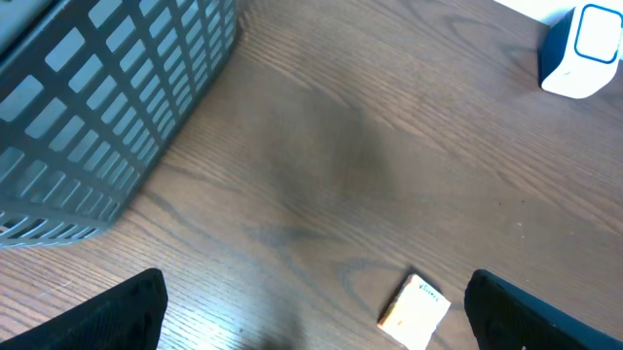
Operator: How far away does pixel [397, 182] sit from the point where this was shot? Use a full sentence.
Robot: Pixel [397, 182] has a depth from the camera of 17.2 inches.
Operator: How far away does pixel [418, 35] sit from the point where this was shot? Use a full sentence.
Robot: Pixel [418, 35] has a depth from the camera of 20.6 inches.
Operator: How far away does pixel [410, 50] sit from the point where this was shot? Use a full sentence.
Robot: Pixel [410, 50] has a depth from the camera of 20.1 inches.
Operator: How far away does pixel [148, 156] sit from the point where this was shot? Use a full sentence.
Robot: Pixel [148, 156] has a depth from the camera of 13.6 inches.
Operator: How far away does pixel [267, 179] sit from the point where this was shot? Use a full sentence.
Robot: Pixel [267, 179] has a depth from the camera of 16.2 inches.
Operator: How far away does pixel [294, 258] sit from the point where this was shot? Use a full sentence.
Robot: Pixel [294, 258] has a depth from the camera of 15.2 inches.
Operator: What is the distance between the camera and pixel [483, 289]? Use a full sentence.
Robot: Along the camera's viewing axis, pixel [483, 289] is 3.4 inches out.
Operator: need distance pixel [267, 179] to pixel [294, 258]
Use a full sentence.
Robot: The vector from pixel [267, 179] to pixel [294, 258] has a length of 4.2 inches.
